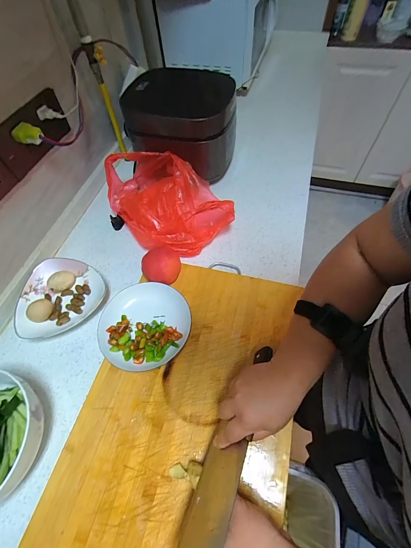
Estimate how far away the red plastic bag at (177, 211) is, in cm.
64.5
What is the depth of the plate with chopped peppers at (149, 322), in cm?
50.7
